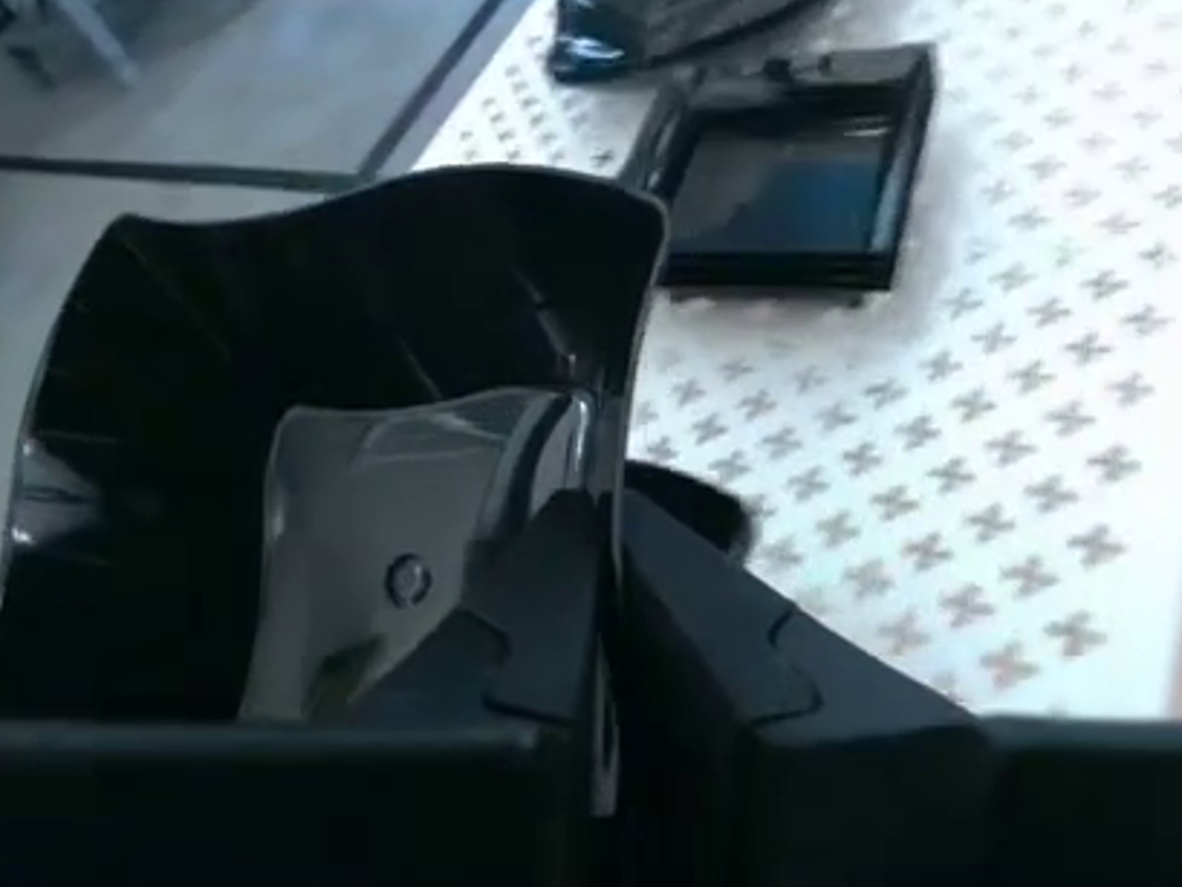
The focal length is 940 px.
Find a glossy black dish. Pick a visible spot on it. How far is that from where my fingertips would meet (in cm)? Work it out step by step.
Where the fingertips would meet: at (602, 539), depth ≈ 11.0 cm
Glossy black dish: at (781, 145), depth ≈ 21.4 cm
Forward = object depth − fingertip depth = 21.4 − 11.0 = 10.4 cm
Right of the fingertips ≈ 5.1 cm
Down from the fingertips ≈ -7.2 cm
Straight-line distance = √(forward² + right² + down²) = √(10.4² + 5.1² + (-7.2)²) = 13.6 cm
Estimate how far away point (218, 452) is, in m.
0.138
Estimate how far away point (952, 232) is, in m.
0.201
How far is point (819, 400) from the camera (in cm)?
18.9
